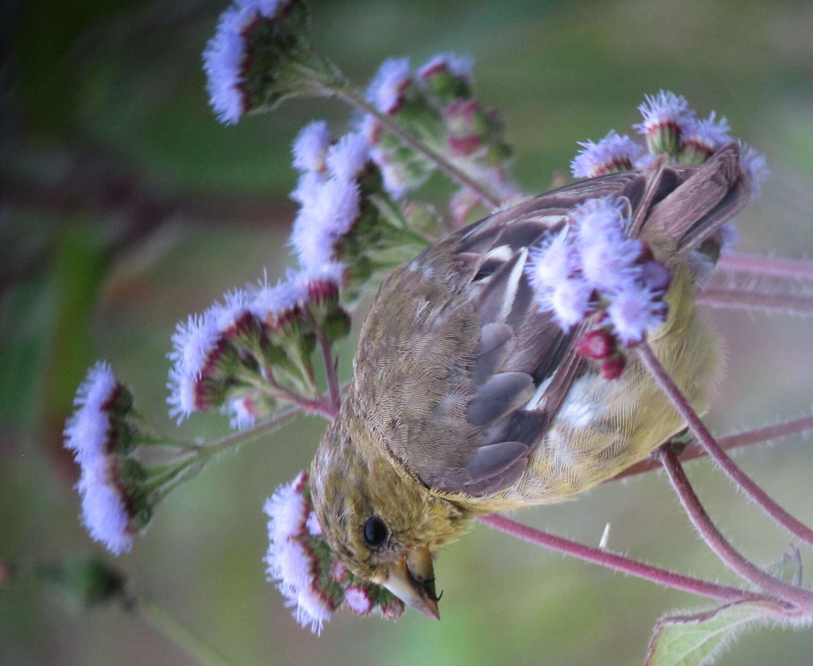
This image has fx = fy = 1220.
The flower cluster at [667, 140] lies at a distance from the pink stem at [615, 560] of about 7.4 cm.
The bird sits 20.4 cm from the camera.
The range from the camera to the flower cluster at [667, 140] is 21.5 cm.
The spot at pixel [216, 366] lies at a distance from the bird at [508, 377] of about 5.4 cm.
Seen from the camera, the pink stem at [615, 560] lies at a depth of 19.8 cm.
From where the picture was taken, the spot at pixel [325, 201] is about 22.4 cm away.
